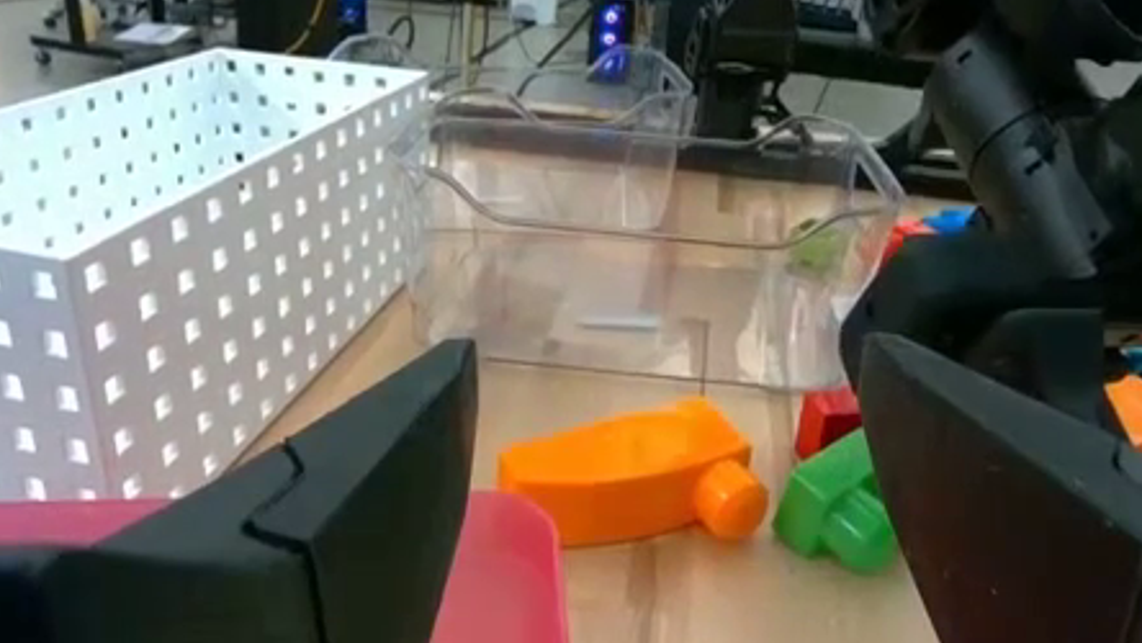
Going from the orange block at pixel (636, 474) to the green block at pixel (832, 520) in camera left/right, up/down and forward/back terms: 7.3 centimeters right, 1.6 centimeters down and 0.4 centimeters back.
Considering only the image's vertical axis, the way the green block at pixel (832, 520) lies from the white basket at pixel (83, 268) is down.
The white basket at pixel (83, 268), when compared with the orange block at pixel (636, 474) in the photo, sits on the left.
